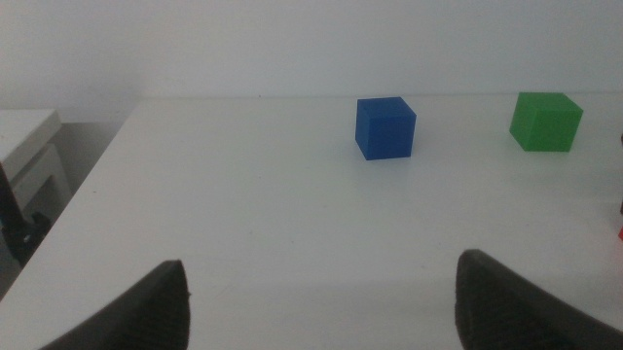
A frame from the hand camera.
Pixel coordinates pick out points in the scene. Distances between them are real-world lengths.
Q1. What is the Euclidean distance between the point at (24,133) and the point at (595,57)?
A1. 75.9cm

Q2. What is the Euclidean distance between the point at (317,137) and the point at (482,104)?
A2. 25.1cm

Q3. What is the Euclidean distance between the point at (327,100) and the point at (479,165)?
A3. 24.0cm

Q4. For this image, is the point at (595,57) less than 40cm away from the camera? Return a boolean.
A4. false

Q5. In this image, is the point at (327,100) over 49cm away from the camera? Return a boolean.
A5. true

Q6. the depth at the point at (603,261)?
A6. 34.7cm

